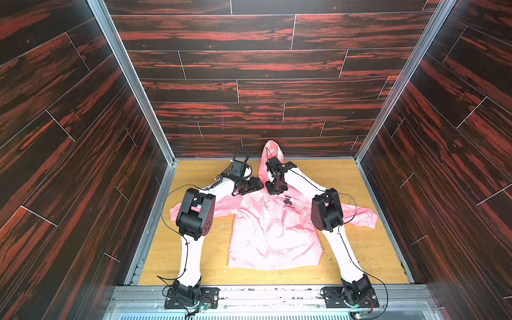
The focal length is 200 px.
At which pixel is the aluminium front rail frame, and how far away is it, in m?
(247, 302), 0.752 m
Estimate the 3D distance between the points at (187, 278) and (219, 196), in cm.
28.2
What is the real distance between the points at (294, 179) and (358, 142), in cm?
66.6
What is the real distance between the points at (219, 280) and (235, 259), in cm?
10.0
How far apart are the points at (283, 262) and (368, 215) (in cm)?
46.5
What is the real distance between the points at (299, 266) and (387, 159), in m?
0.69
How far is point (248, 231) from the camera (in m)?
0.91
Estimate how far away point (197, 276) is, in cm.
66.5
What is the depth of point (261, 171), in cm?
113.0
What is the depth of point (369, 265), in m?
0.83
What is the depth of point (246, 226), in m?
0.92
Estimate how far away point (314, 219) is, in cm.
66.9
